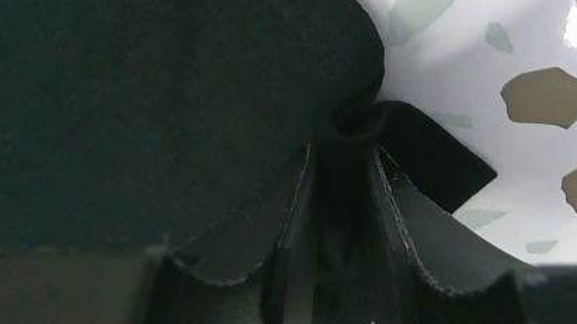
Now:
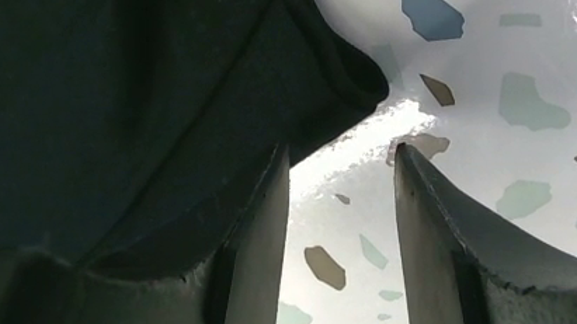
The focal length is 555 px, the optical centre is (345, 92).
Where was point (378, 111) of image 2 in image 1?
moved
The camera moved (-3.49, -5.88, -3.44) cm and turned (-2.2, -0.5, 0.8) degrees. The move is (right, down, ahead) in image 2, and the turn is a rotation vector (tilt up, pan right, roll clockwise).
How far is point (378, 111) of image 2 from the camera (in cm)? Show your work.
Same point in image 1: it moved, so can't triangulate
Estimated depth ~ 16.8 cm
